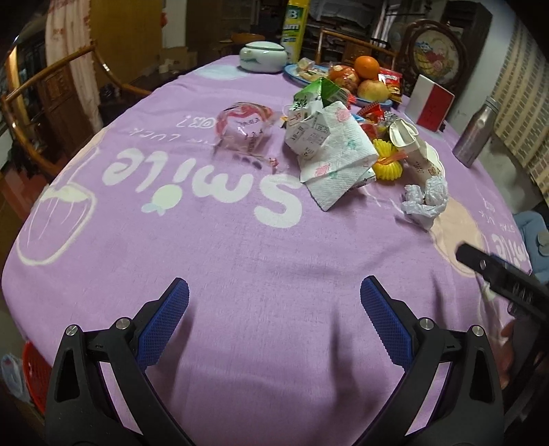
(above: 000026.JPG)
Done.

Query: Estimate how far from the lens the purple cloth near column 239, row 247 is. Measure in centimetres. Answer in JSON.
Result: {"answer_cm": 16.4}
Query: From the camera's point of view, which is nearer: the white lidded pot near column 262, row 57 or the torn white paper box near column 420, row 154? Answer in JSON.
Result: {"answer": "torn white paper box"}
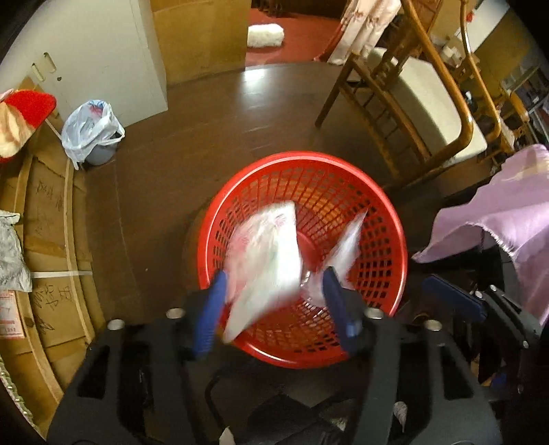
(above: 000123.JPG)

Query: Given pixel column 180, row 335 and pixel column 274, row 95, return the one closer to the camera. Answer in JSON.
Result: {"answer": "pixel column 180, row 335"}
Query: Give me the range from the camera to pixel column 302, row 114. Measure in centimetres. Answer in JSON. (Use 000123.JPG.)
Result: {"answer_cm": 94.6}
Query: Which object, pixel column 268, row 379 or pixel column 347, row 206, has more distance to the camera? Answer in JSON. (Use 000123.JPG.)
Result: {"answer": "pixel column 268, row 379"}
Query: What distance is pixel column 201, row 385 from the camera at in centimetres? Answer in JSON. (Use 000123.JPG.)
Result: {"answer_cm": 54.4}
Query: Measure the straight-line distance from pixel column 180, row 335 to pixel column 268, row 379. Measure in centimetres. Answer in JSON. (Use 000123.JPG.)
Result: {"answer_cm": 72.9}
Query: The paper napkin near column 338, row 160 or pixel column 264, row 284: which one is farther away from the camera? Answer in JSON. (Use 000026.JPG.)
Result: {"answer": "paper napkin near column 338, row 160"}
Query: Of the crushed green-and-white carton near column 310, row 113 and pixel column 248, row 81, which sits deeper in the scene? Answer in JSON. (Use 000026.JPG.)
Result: {"answer": "pixel column 248, row 81"}
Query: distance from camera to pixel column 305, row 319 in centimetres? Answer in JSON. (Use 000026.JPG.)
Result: {"answer_cm": 13.6}
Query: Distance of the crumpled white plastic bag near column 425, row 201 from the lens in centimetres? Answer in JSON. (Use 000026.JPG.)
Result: {"answer_cm": 18.7}
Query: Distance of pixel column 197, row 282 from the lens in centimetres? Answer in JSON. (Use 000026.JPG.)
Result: {"answer_cm": 14.2}
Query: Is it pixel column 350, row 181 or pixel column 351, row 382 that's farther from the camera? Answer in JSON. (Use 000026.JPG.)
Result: {"answer": "pixel column 350, row 181"}
